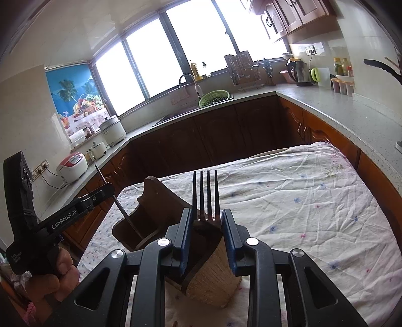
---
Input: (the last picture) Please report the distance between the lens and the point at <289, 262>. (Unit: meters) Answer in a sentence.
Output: The distance from the camera to the point at <289, 262> comes out to 0.06 m.
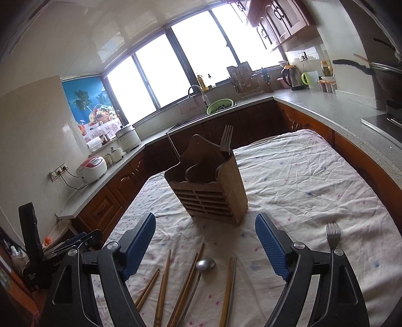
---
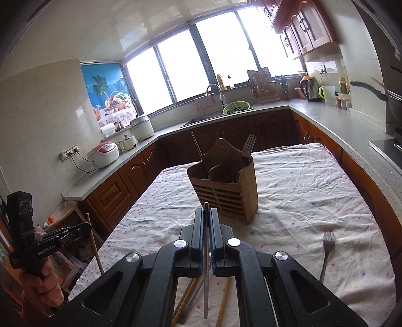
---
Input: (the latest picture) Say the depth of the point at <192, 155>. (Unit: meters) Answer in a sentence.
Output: The distance from the camera to the point at <192, 155> comes out to 1.72 m.
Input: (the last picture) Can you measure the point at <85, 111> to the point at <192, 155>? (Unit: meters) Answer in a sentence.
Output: The distance from the point at <85, 111> to the point at <192, 155> is 1.43 m.
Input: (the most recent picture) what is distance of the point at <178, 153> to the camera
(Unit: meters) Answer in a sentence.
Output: Seen from the camera, the point at <178, 153> lies at a depth of 1.75 m.
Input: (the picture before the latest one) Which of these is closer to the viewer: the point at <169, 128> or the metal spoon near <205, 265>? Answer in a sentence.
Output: Comparing how far the point at <169, 128> and the metal spoon near <205, 265> are from the camera, the nearer is the metal spoon near <205, 265>.
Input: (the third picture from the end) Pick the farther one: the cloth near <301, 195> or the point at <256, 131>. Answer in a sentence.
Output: Between the cloth near <301, 195> and the point at <256, 131>, the object deeper in the scene is the point at <256, 131>.
